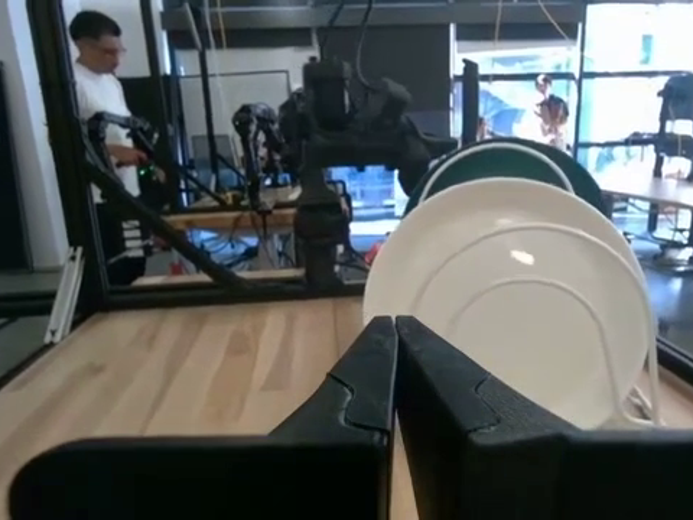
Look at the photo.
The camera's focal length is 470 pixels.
(1) camera to the spot at x=598, y=80 distance pls
No need to be exact.
Solution: 14 ft
(2) Is it the case that the spot at x=251, y=215 lies farther from the camera than the spot at x=169, y=487?
Solution: yep
(3) If I'm looking through this camera, how far away is the spot at x=536, y=29? No need to be exact.
Solution: 14 ft
